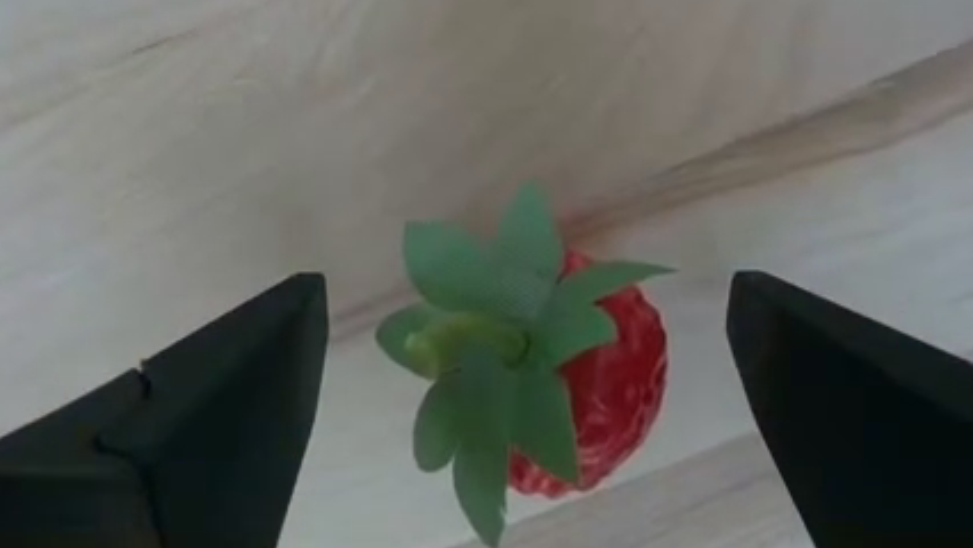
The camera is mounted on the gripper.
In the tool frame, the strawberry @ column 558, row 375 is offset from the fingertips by 0.2 centimeters to the right, 0.1 centimeters down and 1.4 centimeters back.
